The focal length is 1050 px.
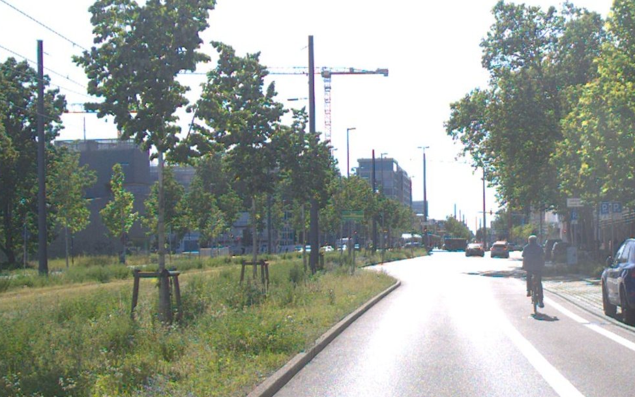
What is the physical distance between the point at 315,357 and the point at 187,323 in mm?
2464

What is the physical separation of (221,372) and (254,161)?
542 inches

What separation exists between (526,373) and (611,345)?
432 centimetres

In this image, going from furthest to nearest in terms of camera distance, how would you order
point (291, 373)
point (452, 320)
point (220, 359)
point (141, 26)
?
point (452, 320) > point (141, 26) > point (220, 359) > point (291, 373)

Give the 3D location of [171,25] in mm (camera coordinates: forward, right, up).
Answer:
(17128, -2282, 2599)

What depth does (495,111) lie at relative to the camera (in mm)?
68821

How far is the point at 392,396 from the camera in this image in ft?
36.8

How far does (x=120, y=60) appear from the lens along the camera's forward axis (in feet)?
51.6

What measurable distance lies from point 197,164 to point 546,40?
57.3 m

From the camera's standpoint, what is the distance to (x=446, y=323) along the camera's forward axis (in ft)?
72.8

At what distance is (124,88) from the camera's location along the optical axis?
54.9ft

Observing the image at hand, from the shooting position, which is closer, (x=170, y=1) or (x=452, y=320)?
(x=170, y=1)

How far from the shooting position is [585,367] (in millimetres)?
13598

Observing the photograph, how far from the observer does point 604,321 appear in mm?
23077

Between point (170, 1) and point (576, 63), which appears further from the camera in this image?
point (576, 63)

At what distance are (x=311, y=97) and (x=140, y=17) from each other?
2913 centimetres

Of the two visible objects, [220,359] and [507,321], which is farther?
[507,321]

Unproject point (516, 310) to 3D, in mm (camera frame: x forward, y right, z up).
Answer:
(26872, 5139, -2772)

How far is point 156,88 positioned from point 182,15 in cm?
118

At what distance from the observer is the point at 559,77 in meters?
68.0

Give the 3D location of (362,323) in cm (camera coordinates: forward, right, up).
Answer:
(2196, 94, -249)

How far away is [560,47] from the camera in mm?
71184

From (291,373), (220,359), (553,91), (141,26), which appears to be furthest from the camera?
(553,91)
